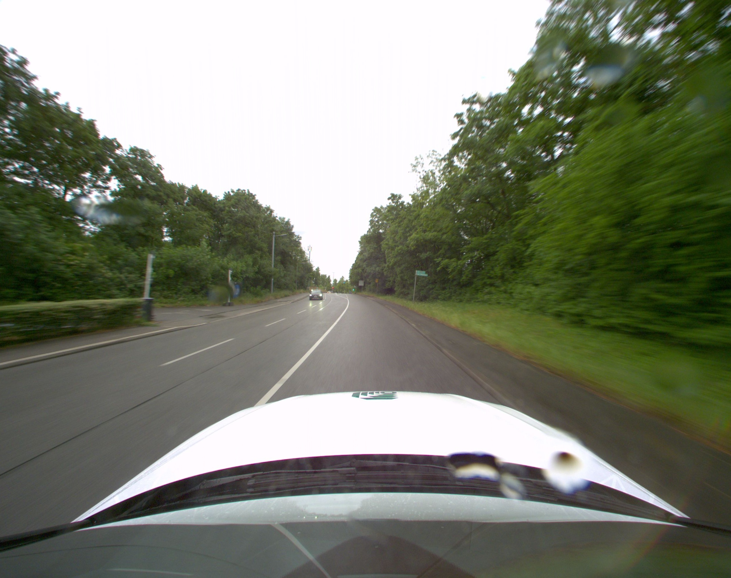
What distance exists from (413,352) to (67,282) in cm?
2120

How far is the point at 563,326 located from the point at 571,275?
6.53 ft

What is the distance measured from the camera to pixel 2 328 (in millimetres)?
6434

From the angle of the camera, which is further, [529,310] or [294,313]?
[294,313]

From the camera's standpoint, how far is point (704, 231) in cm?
491

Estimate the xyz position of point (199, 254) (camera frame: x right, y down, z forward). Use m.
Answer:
(-13.14, -2.45, 20.99)

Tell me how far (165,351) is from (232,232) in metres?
25.0

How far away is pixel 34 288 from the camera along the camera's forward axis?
598 inches

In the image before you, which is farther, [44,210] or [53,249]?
[44,210]

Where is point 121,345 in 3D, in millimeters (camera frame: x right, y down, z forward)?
(-7042, 1625, 7731)

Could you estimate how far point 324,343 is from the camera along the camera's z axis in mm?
7775

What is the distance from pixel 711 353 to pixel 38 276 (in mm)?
26506

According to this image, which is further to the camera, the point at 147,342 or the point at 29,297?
the point at 29,297

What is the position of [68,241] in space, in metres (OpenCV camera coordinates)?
(-20.33, -3.02, 18.40)

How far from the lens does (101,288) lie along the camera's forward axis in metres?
17.5

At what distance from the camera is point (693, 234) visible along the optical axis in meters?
5.14

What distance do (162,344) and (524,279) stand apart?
15.9 metres

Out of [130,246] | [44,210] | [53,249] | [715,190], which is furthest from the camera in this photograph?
[130,246]

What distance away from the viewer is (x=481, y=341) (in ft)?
24.4

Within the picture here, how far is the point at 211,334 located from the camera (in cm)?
968

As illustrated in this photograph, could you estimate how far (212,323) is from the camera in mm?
12905

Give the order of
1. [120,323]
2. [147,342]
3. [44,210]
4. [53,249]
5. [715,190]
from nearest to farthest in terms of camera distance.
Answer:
[715,190] < [147,342] < [120,323] < [53,249] < [44,210]

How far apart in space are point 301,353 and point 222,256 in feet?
96.5
